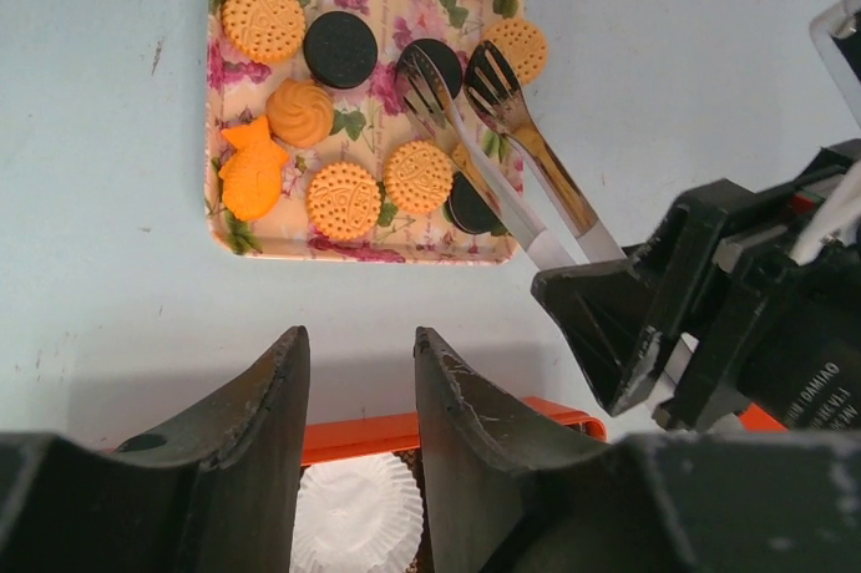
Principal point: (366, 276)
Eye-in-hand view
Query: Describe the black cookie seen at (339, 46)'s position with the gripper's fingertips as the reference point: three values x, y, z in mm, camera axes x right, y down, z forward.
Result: (-15, -158, 177)
